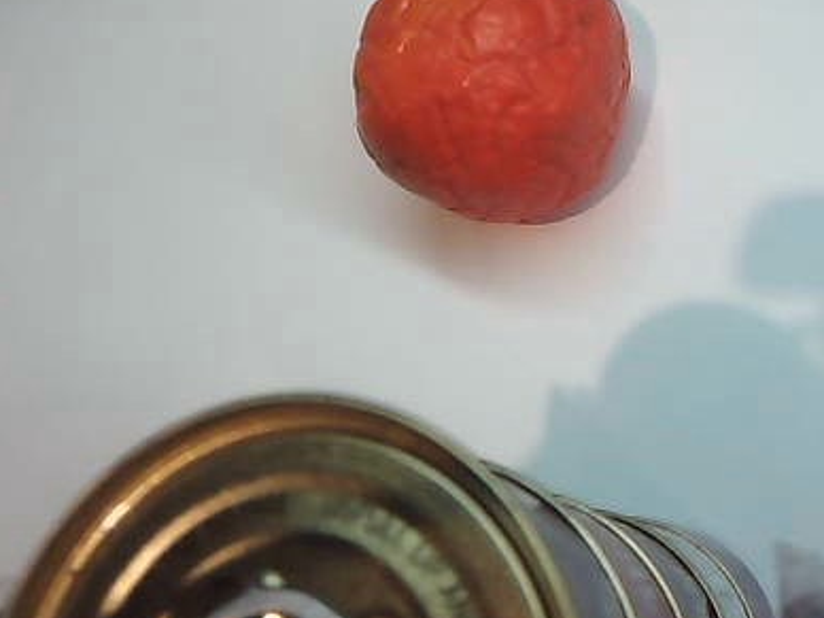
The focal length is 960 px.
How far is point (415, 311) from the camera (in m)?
0.288
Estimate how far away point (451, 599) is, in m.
0.078
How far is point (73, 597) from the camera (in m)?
0.085
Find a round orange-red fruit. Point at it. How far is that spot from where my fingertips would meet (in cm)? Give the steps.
Where the fingertips would meet: pixel (408, 615), depth ≈ 9.6 cm
Round orange-red fruit: pixel (491, 77), depth ≈ 22.4 cm
Forward = object depth − fingertip depth = 22.4 − 9.6 = 12.8 cm
Right of the fingertips ≈ 0.7 cm
Down from the fingertips ≈ -7.5 cm
Total distance = √(forward² + right² + down²) = √(12.8² + 0.7² + (-7.5)²) = 14.9 cm
